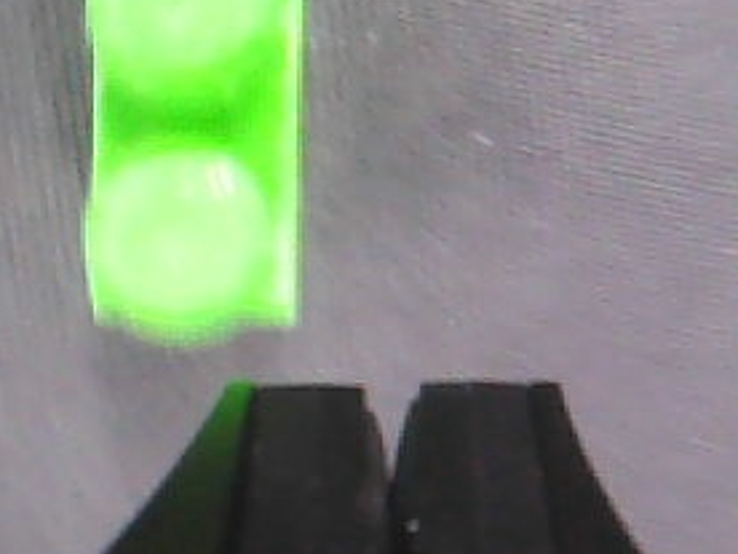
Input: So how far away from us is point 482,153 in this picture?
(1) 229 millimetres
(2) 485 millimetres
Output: (1)
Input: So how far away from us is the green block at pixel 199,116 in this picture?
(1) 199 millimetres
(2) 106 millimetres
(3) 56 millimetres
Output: (1)
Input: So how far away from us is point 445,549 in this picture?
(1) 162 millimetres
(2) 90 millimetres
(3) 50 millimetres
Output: (2)
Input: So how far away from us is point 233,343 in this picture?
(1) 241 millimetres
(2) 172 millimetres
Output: (1)
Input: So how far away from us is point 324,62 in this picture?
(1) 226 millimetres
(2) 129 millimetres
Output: (1)
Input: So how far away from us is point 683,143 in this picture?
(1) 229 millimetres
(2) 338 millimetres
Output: (1)
